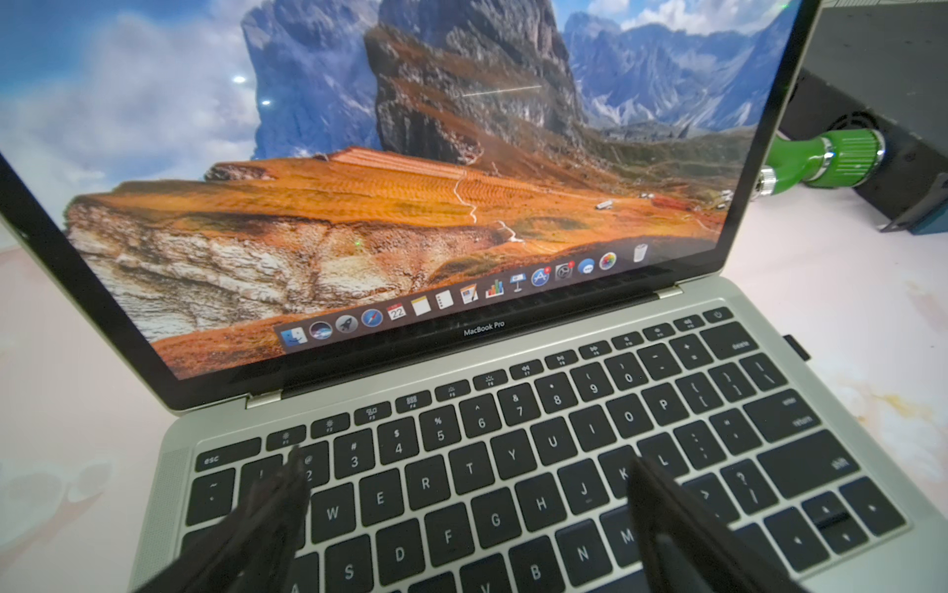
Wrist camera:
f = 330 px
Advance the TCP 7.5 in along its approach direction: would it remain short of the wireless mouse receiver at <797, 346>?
No
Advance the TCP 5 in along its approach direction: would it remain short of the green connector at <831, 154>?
Yes
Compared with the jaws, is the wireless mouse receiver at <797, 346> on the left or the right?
right
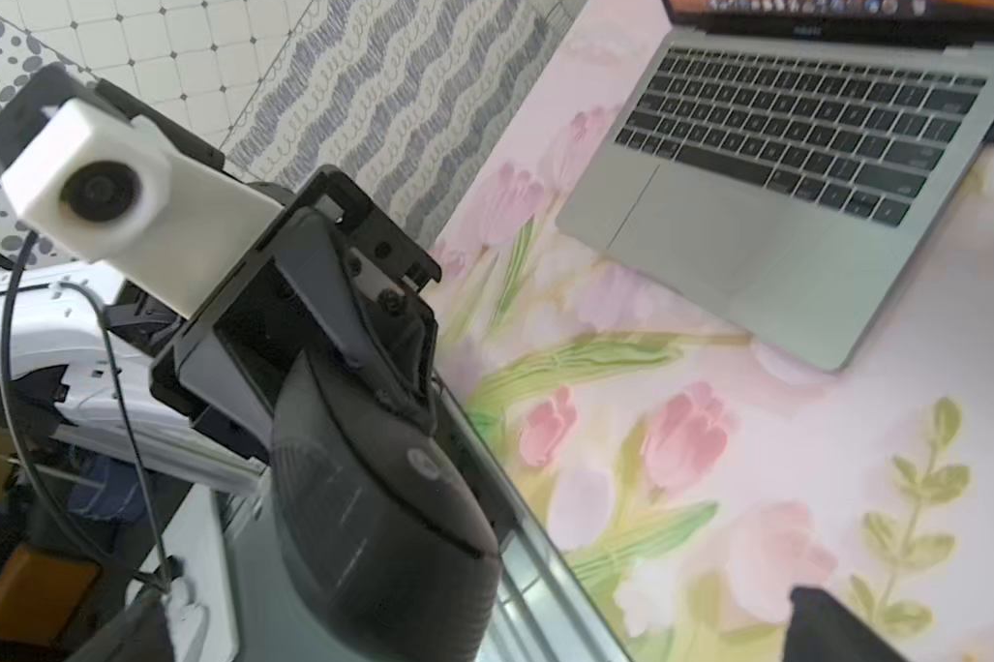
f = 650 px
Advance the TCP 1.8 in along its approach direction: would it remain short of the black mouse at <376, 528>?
No
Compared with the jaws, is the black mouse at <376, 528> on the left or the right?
left
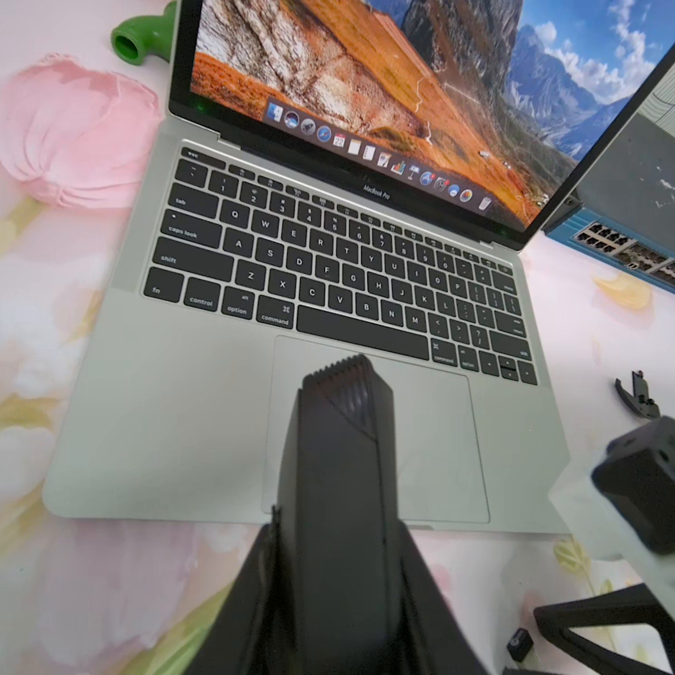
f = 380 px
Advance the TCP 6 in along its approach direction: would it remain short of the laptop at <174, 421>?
No
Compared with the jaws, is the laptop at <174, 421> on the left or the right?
left
